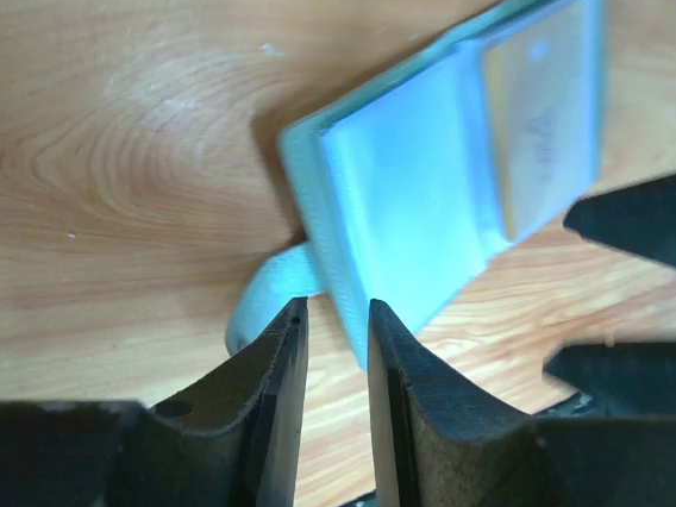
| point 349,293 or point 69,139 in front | Point 69,139. |
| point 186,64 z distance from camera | 132 millimeters. |
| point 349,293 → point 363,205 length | 32 millimeters. |
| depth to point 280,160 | 158 millimeters. |
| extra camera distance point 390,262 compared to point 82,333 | 38 millimeters. |
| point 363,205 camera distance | 164 millimeters. |
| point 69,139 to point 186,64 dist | 34 millimeters. |
